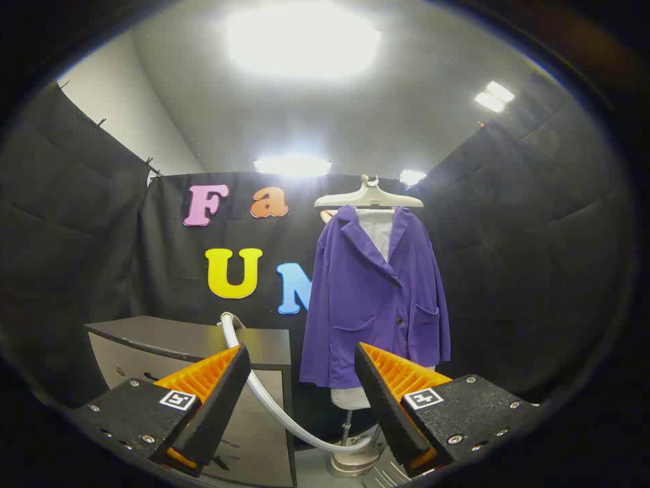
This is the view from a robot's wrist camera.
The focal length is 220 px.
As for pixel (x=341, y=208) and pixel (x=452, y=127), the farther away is pixel (x=452, y=127).
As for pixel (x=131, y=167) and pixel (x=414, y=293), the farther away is pixel (x=131, y=167).
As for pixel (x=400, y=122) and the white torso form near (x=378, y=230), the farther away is pixel (x=400, y=122).
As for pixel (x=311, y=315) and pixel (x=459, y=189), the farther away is pixel (x=459, y=189).
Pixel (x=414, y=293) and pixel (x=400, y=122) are 101.7 in apart.
